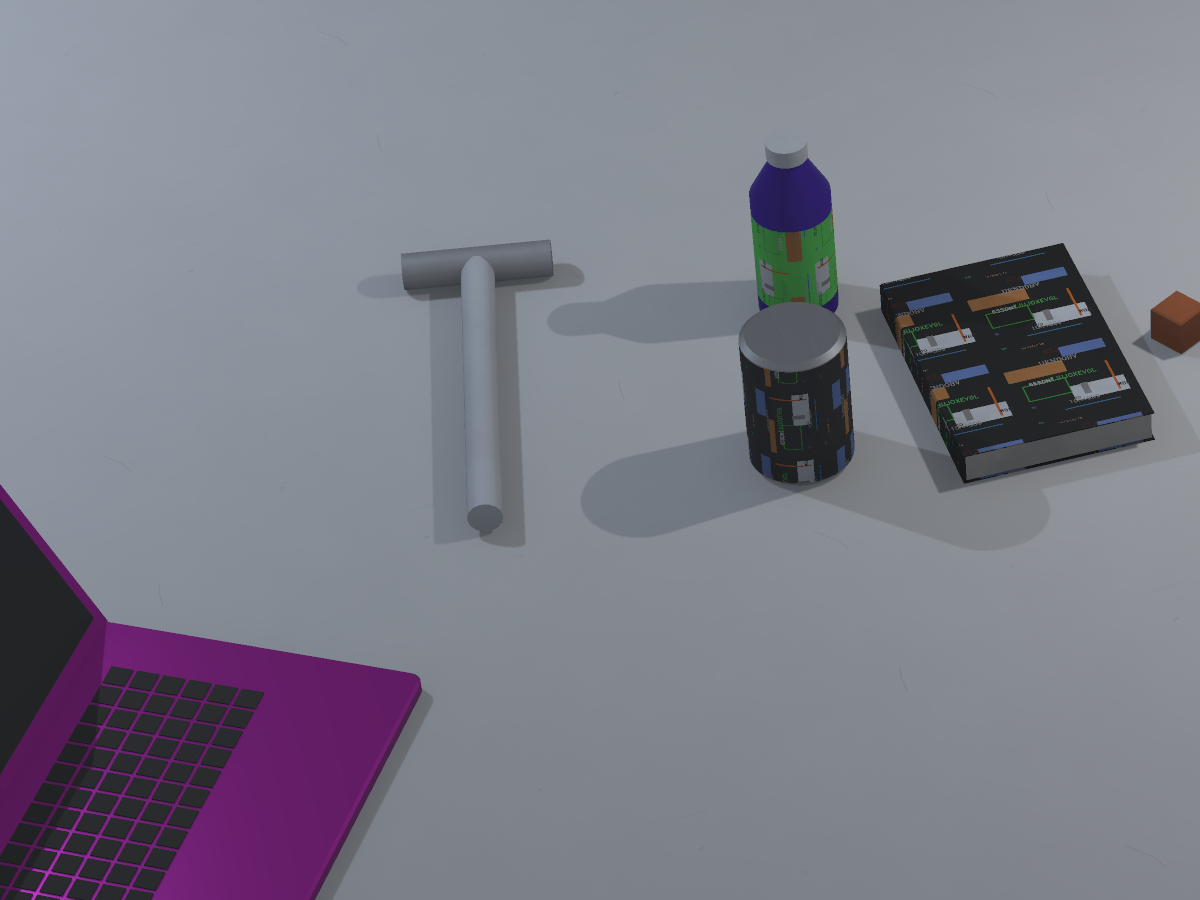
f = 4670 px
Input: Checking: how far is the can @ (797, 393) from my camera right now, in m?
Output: 3.17 metres
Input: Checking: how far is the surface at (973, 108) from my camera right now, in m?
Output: 3.55 metres
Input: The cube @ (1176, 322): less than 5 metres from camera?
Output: Yes
